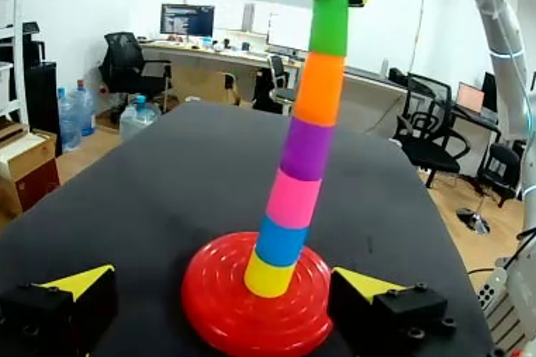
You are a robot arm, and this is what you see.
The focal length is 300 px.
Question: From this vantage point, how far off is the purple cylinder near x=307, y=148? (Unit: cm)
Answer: About 22.0cm

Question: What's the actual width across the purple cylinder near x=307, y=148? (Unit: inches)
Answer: About 1.4in

